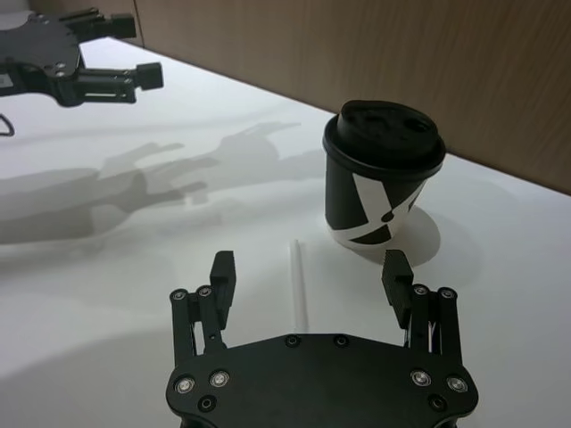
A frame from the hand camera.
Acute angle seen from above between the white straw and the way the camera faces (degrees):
6
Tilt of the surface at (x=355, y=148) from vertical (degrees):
18
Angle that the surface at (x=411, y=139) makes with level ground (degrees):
1
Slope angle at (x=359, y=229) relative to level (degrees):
82
